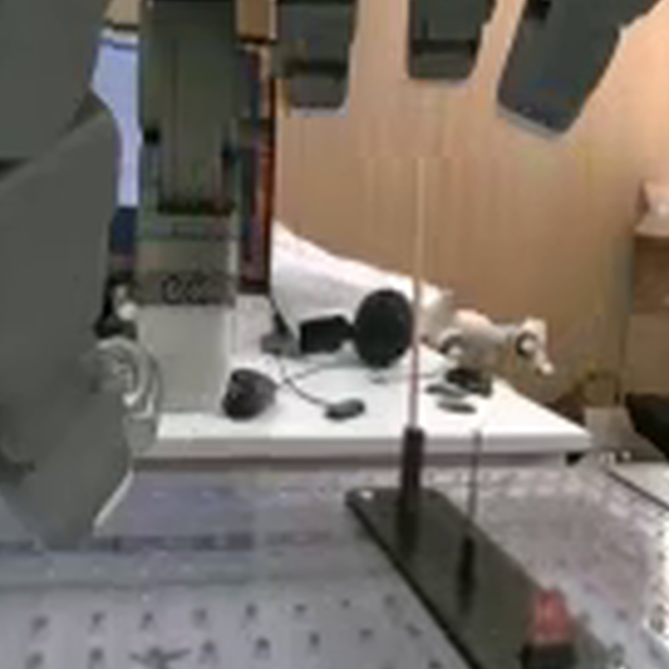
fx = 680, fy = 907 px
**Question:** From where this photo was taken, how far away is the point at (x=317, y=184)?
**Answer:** 2716 mm

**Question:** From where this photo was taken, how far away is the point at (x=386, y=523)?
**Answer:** 420 mm

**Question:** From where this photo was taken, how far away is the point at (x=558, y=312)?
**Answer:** 3248 mm

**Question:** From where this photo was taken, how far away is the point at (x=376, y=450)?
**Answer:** 828 mm

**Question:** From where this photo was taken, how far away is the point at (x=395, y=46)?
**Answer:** 2799 mm

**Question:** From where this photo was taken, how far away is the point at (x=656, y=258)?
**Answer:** 3269 mm

